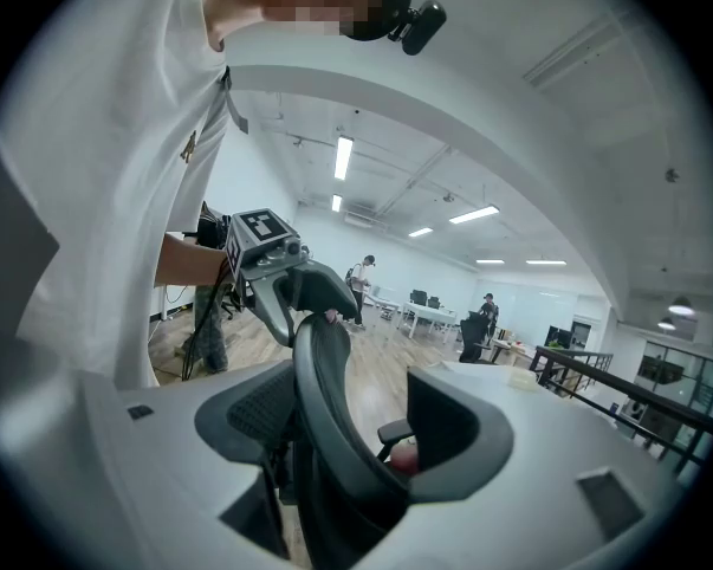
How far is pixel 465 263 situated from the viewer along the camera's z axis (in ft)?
17.96

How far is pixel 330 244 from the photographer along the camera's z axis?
17.507 ft

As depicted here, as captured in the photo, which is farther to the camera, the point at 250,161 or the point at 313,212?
the point at 313,212

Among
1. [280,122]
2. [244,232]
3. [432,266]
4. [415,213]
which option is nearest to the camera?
[244,232]

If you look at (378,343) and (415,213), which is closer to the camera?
(378,343)

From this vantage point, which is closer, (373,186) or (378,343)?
(378,343)

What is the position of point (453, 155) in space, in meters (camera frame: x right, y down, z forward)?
(1.482, -1.940, 2.147)

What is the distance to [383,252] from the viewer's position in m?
5.40

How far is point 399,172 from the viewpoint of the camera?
3017 mm

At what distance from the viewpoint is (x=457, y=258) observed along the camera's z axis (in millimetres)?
5465

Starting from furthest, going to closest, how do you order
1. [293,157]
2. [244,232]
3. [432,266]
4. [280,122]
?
[432,266], [293,157], [280,122], [244,232]

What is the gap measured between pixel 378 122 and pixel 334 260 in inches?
153.30

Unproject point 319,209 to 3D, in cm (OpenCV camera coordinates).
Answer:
(-114.4, -235.9, 526.4)

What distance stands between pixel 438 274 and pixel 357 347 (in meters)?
4.00

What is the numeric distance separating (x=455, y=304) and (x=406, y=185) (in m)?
4.15

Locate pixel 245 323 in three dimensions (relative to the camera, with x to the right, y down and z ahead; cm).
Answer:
(-154.6, 54.7, 222.3)

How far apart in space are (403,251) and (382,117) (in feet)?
12.96

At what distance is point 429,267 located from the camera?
17.931ft

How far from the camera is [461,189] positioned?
9.718 feet

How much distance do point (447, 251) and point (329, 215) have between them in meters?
3.97

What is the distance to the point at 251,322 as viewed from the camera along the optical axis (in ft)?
7.66

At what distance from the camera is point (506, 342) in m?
2.10

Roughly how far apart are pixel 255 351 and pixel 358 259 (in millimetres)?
4132
